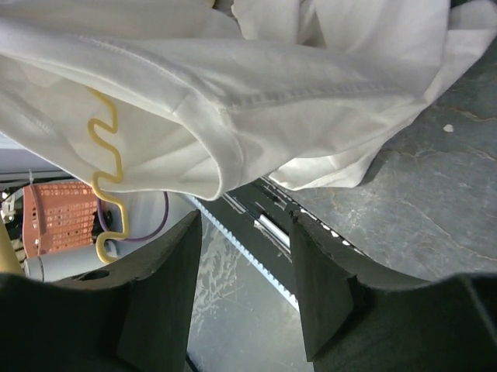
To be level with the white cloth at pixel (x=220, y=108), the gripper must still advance 2in.
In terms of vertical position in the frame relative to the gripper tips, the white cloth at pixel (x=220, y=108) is further up.
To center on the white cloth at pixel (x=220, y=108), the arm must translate left.
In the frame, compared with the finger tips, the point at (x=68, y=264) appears lower.
